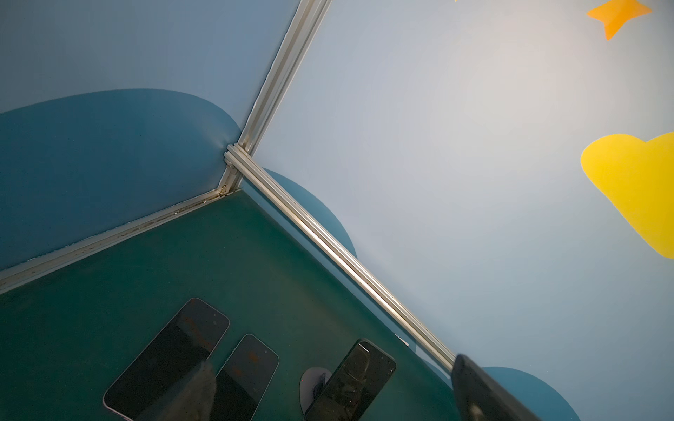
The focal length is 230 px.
Q: How far would my fingertips travel in a straight line to get to the dark leaning phone at (352,382)?
A: Right now, the dark leaning phone at (352,382) is 0.288 m from the gripper tips.
